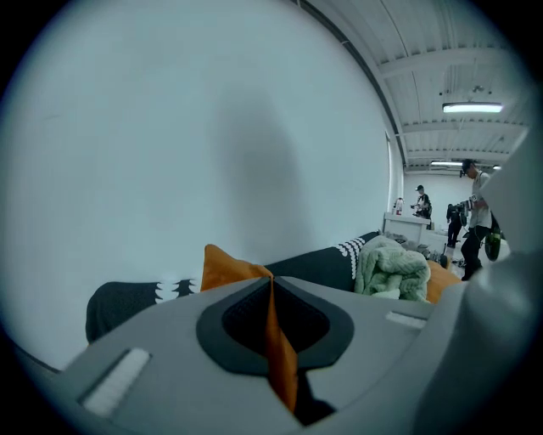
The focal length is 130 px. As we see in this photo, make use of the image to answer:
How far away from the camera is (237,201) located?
11.22 inches

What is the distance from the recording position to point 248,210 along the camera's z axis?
30.1 cm

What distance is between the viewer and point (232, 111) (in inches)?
9.75

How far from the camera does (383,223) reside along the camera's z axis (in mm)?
1130

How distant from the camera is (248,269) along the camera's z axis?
0.399 ft

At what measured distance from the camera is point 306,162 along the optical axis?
394 mm

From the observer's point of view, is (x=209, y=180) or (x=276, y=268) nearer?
(x=209, y=180)

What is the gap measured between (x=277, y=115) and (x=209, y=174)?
0.260 meters

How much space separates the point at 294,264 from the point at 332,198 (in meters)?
0.308

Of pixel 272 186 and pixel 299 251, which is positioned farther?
pixel 299 251

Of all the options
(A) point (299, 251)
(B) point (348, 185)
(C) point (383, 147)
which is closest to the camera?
(A) point (299, 251)

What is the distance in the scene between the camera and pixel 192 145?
0.215 m

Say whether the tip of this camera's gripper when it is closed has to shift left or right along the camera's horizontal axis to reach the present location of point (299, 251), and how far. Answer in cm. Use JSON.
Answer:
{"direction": "right", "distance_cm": 8.7}

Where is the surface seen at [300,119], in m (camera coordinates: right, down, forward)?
(0.097, -0.323, 0.363)

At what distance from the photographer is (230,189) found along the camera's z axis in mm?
273

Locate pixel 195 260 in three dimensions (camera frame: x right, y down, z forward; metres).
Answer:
(-0.162, 0.094, 0.242)

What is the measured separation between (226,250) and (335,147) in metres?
0.573

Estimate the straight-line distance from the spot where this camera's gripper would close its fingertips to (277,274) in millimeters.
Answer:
233

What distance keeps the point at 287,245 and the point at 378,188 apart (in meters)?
1.093

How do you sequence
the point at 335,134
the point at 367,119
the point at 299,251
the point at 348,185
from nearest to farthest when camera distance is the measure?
the point at 299,251 → the point at 335,134 → the point at 348,185 → the point at 367,119

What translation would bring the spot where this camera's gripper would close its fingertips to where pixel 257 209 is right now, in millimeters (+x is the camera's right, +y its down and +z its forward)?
(-43, -70, 205)

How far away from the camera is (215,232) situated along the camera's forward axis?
26.3cm

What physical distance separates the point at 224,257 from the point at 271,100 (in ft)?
1.377

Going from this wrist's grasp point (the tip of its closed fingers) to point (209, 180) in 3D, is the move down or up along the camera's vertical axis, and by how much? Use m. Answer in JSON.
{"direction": "up", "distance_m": 0.127}

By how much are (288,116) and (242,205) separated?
310mm

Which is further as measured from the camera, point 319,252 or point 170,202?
point 319,252

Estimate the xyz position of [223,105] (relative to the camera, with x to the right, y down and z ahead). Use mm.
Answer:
(-112, -257, 233)
